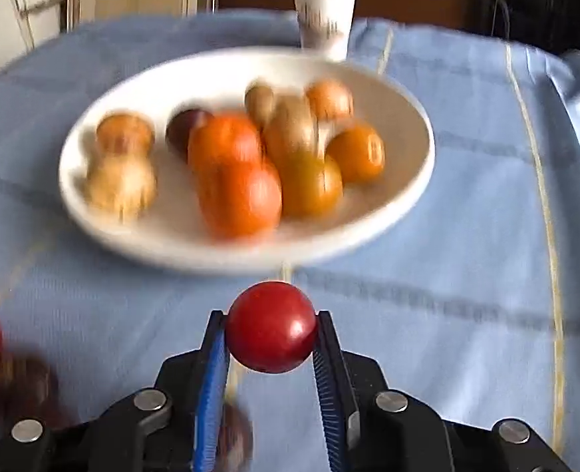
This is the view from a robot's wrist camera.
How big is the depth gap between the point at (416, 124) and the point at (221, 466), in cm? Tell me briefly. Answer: About 13.4 cm further away.
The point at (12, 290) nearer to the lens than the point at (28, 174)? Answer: Yes.
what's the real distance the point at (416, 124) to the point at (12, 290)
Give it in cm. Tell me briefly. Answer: Roughly 28.8 cm.
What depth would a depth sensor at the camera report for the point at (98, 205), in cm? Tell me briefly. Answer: 21.7 cm.
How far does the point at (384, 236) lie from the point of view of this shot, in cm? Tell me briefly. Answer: The point at (384, 236) sits about 23.8 cm away.
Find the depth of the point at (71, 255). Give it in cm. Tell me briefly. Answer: Close to 22.9 cm.
